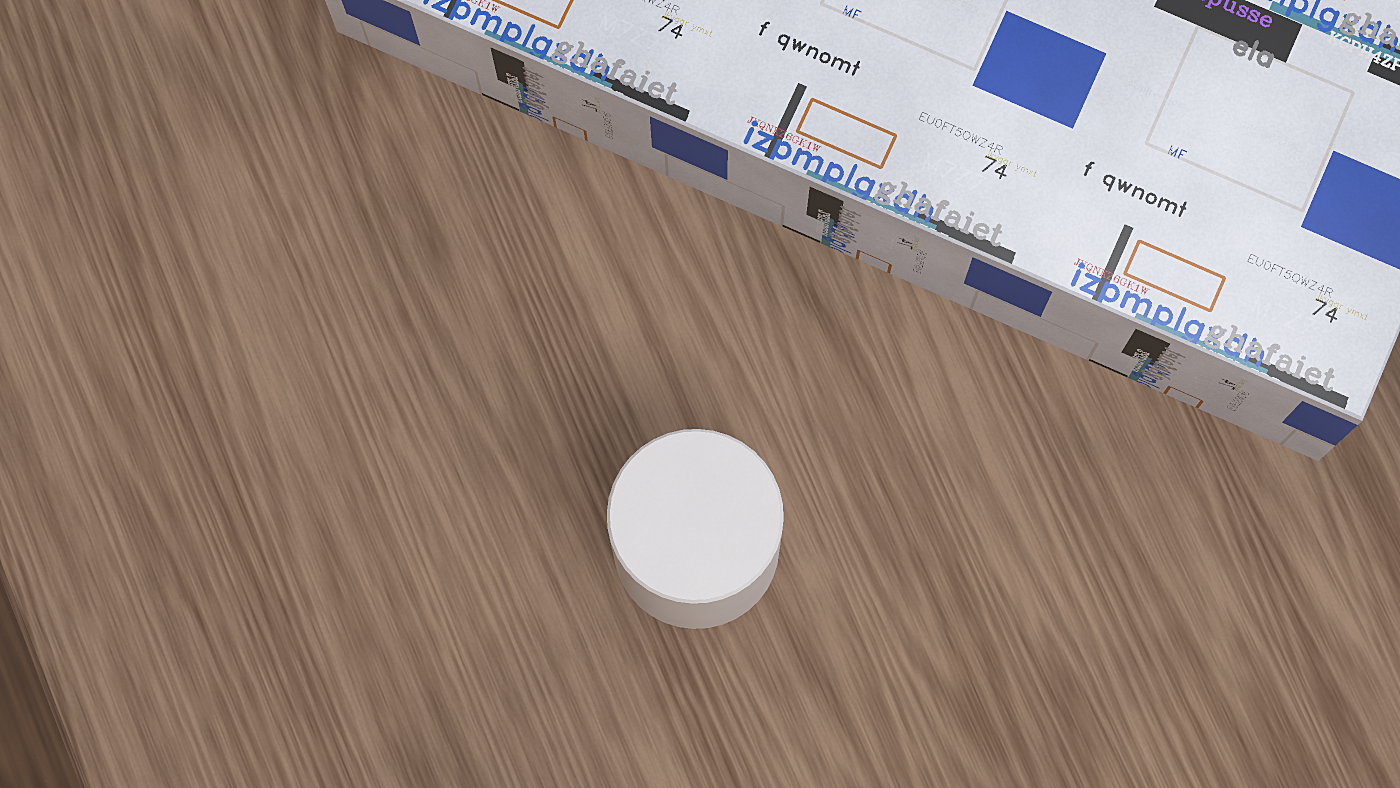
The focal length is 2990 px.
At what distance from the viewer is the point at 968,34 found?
2.538ft

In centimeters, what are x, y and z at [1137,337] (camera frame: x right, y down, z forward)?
(11.3, -1.5, 77.1)

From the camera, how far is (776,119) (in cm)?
76.9

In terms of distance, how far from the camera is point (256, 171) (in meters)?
0.826

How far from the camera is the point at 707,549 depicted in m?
0.752

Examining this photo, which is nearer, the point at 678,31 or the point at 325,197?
the point at 678,31

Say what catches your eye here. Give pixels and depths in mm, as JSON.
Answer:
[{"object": "cylinder", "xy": [695, 528], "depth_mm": 753}]

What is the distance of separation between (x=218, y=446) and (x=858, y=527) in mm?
175

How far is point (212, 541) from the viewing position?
31.70 inches

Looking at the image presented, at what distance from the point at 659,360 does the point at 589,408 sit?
0.076ft

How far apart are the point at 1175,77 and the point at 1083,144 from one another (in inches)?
1.19

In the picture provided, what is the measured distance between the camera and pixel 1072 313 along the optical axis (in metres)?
0.777

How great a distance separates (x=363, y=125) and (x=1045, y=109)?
7.55 inches

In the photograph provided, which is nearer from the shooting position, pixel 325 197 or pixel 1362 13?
pixel 1362 13

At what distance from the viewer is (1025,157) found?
0.767 meters

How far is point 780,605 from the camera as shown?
801 mm

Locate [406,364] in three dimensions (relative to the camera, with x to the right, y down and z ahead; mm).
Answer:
(-80, -8, 815)
